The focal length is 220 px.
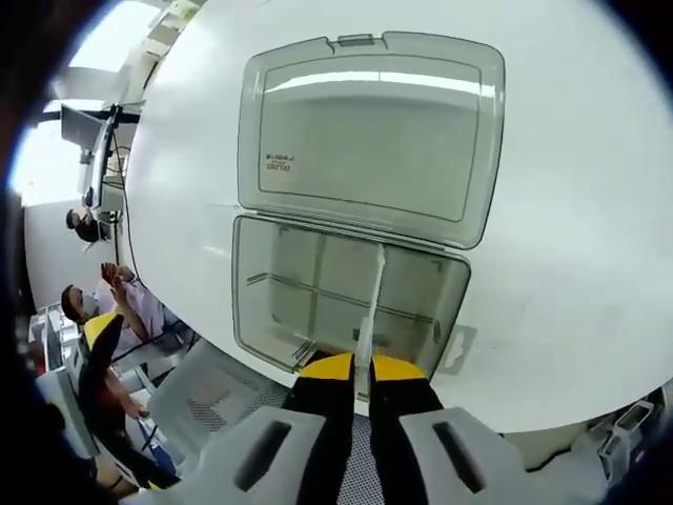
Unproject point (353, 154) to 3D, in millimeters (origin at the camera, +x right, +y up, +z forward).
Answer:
(0, 59, 120)

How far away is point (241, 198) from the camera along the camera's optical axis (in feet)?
0.481

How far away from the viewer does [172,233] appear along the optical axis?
25.6cm

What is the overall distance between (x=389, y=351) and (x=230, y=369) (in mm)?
222

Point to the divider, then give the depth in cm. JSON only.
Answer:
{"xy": [373, 301], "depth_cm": 17.1}

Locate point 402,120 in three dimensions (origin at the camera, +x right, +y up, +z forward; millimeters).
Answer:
(26, 73, 102)

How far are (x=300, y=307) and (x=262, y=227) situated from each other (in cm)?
8.0

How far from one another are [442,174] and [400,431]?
0.118 m

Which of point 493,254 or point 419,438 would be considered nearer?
point 419,438

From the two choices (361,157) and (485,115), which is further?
(361,157)

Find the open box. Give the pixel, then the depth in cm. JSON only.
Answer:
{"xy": [348, 301], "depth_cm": 18.1}

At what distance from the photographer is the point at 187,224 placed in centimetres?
23.9

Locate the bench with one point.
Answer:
(589, 210)

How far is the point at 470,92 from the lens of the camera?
3.14 inches

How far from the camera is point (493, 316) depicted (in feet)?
0.488

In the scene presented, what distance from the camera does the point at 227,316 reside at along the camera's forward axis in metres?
0.235

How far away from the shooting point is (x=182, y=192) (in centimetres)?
23.7

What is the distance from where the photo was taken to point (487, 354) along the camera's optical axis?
6.03 inches

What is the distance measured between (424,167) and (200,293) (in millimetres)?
301

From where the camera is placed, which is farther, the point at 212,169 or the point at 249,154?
the point at 212,169
